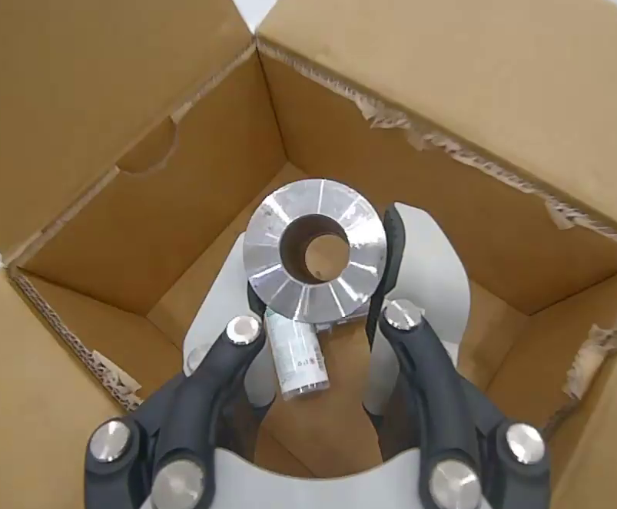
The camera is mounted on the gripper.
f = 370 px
1. Depth reading at the spot at pixel (307, 174)?
~410 mm
2. From where the camera stands, is the spot at pixel (588, 230) or the spot at pixel (203, 196) closer?
the spot at pixel (588, 230)
3. The spot at pixel (531, 271) to the spot at pixel (596, 452), how far?
~140 mm
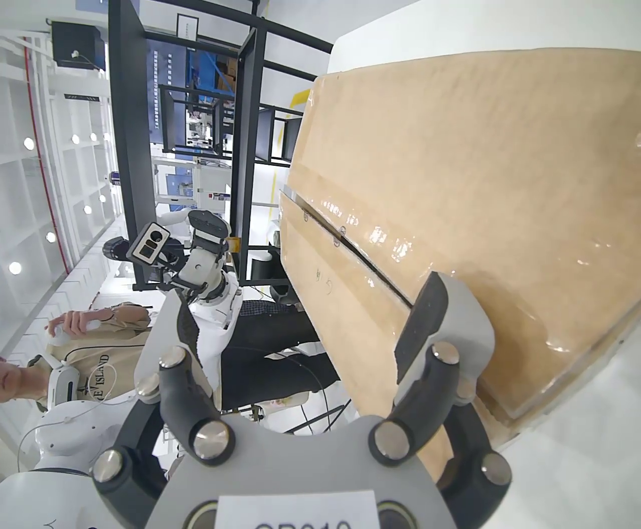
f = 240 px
4. Depth reading at the spot at pixel (326, 334)?
~238 mm
5. From where the camera stands, is the spot at pixel (518, 235) or the spot at pixel (308, 293) closer?
the spot at pixel (518, 235)
6. The spot at pixel (543, 514) to the spot at pixel (387, 119), how far?
~378 mm
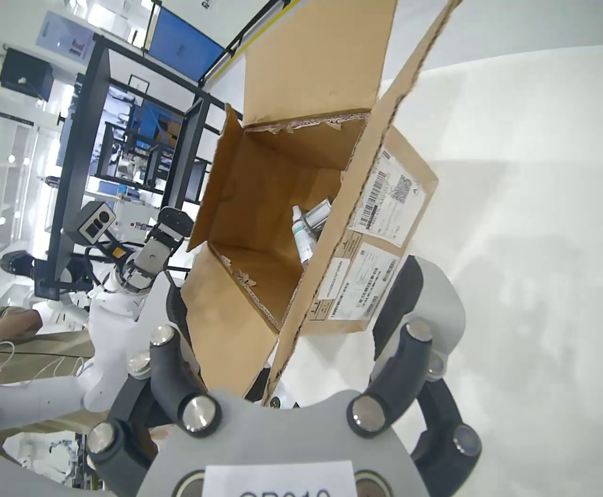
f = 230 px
7. Depth reading at the spot at pixel (225, 426)?
~62 mm
8. From where the camera stands, is the spot at pixel (334, 417) or the spot at pixel (271, 166) closer?
the spot at pixel (334, 417)
9. The spot at pixel (225, 426) to the spot at pixel (185, 213), how far?
~344 mm
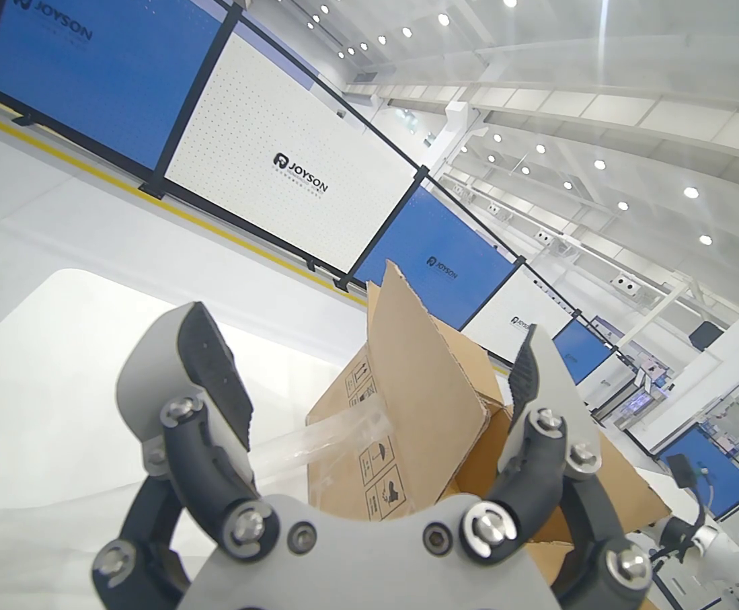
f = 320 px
10. Depth reading at the spot at pixel (116, 2)?
~1481 mm
11. From where the camera stands, is the spot at pixel (686, 323) or the spot at pixel (462, 215) closer?
the spot at pixel (462, 215)
12. The spot at pixel (445, 17) to the spot at pixel (116, 2), how far?
~9089 mm
